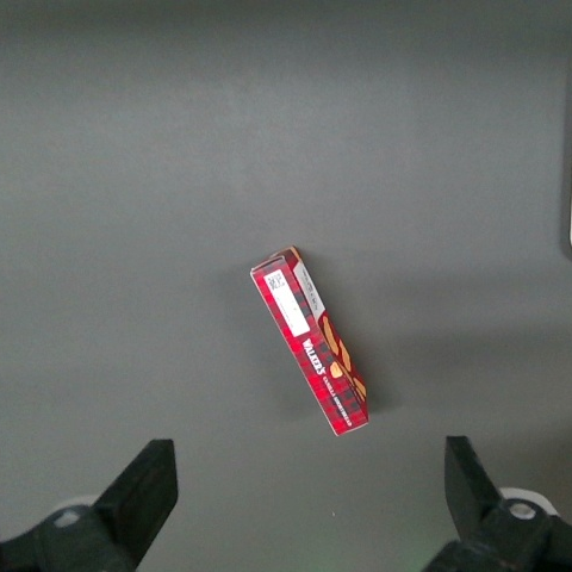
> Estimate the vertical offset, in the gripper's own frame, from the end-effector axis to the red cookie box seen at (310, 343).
63 millimetres down
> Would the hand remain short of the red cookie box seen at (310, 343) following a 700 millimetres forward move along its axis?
No
